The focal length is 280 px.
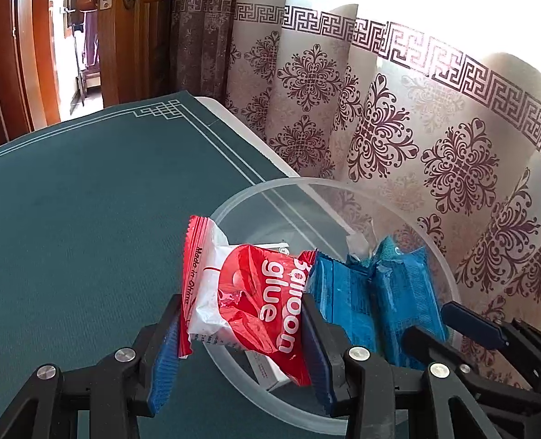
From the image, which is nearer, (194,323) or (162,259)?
(194,323)

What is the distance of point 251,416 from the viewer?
145 mm

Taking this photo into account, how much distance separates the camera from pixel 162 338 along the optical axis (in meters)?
0.08

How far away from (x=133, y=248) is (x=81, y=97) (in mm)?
3078

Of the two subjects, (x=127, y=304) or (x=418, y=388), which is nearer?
(x=418, y=388)

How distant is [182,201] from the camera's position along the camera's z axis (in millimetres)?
272

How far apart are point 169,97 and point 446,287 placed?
0.51m

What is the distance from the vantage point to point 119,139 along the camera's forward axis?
0.34m

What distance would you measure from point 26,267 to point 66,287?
0.178ft

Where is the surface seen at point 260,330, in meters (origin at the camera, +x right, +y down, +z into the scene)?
(-0.003, 0.043, 0.103)

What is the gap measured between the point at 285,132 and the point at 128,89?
1.186 feet

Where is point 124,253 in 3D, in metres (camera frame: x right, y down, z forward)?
(-0.124, 0.029, 0.214)

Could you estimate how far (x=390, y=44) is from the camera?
25.4 centimetres

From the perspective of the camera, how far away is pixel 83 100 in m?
2.28

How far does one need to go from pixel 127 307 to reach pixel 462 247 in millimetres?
410

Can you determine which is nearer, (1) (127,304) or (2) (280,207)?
(1) (127,304)

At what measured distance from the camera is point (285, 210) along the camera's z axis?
0.27 m

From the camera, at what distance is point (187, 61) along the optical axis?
70.3cm

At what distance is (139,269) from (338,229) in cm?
19.3

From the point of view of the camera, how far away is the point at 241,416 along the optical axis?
0.14 meters

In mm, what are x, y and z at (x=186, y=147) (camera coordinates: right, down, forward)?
(-107, -94, 342)

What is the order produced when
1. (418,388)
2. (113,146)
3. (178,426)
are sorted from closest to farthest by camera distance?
(418,388)
(178,426)
(113,146)

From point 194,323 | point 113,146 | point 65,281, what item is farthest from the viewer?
point 113,146
